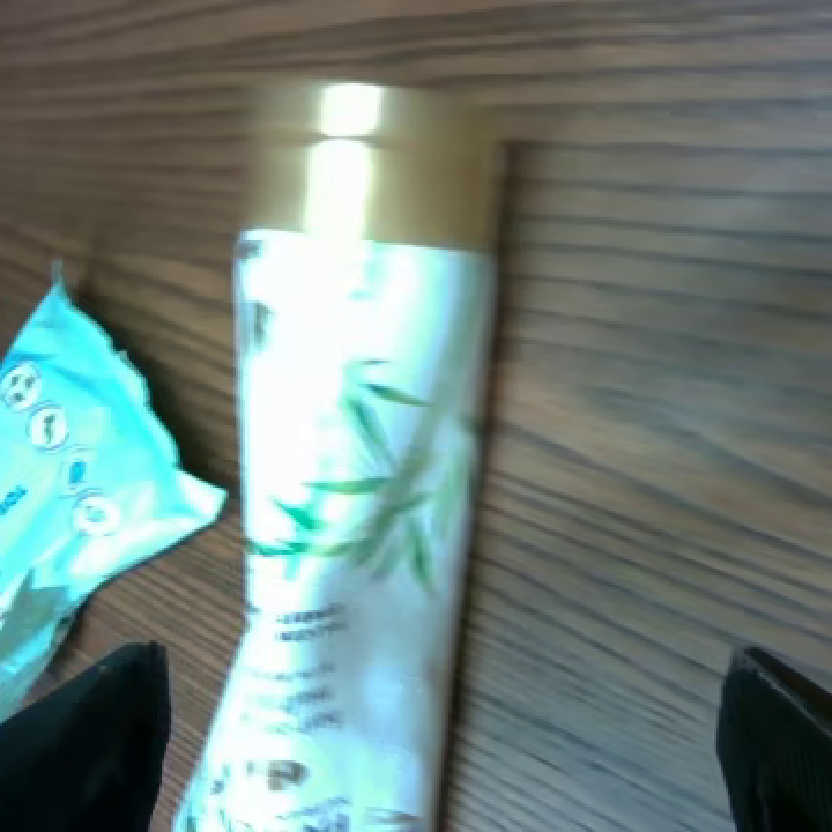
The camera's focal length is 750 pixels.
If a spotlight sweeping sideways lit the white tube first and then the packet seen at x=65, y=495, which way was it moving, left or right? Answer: Left.
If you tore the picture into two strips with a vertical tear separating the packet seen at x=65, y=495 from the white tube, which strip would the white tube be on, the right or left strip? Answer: Right.
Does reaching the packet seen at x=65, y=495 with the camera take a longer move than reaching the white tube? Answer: Yes.
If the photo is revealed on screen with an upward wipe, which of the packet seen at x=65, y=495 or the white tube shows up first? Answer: The packet.
